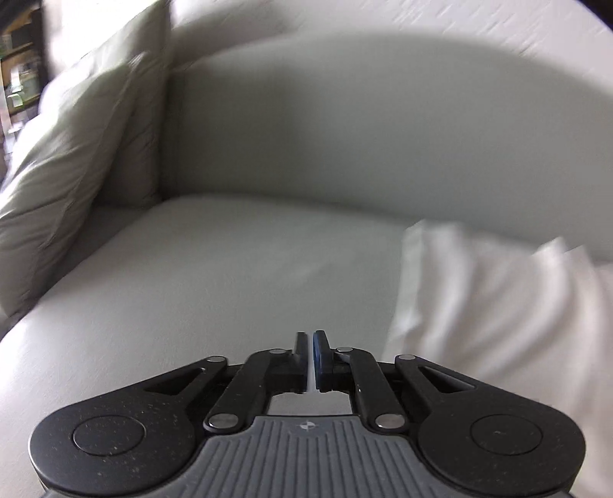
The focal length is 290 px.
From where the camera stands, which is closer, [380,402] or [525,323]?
[380,402]

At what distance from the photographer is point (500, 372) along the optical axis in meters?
0.144

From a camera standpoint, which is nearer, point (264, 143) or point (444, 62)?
point (444, 62)

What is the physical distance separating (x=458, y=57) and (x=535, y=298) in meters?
0.295

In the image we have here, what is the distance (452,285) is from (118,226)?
440 millimetres

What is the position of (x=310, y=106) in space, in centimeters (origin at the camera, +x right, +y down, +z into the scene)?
(0.3, -21.1, 32.8)

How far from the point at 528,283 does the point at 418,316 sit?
0.122m

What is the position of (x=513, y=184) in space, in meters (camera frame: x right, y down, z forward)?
(0.247, -0.102, 0.267)

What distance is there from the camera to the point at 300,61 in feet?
1.030

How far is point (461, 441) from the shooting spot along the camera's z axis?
0.051 m

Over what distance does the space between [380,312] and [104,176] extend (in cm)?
50.7

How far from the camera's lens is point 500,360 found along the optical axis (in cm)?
15.1

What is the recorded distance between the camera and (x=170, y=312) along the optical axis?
21.6cm

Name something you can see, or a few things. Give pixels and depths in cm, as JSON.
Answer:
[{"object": "curved sofa backrest", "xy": [383, 134], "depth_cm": 30.8}, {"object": "white garment", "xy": [498, 307], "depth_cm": 18.6}, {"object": "grey sofa seat", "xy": [230, 276], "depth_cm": 24.5}]

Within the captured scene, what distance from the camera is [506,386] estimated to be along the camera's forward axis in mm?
136

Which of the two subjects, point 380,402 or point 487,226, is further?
point 487,226

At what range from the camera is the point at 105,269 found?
275 millimetres

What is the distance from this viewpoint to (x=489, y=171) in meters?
0.274
